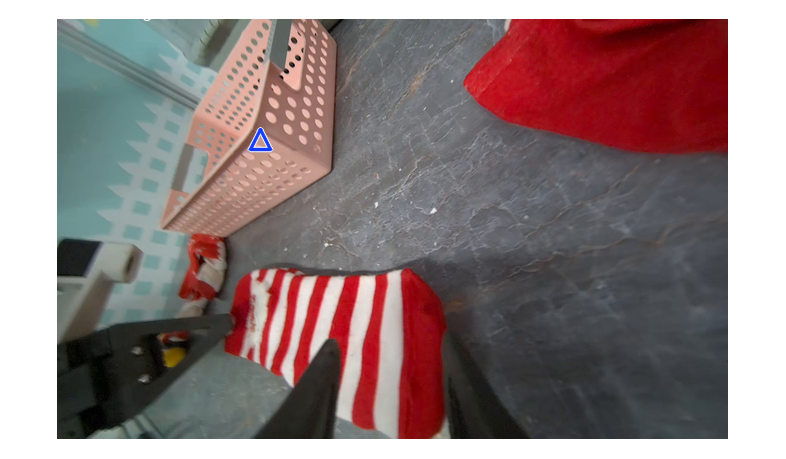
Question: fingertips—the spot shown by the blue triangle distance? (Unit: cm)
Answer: approximately 17.9 centimetres

